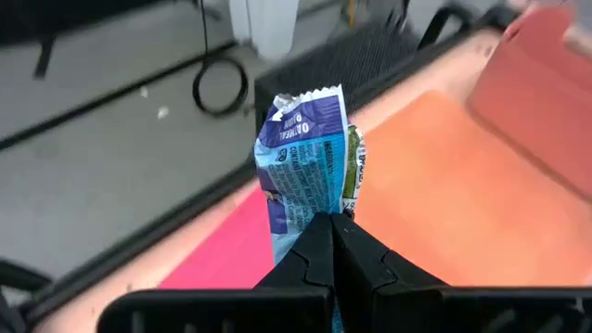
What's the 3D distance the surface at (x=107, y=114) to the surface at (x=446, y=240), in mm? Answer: roughly 1563 mm
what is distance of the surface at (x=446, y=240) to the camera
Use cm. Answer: It's 36.4 cm away.
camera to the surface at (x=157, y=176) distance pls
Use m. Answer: Around 1.296 m.
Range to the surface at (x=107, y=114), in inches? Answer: It's roughly 56.5 in from the lens.
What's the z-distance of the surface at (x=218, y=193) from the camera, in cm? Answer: I'd say 33.9 cm.
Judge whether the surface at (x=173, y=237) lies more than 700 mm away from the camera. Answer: No.
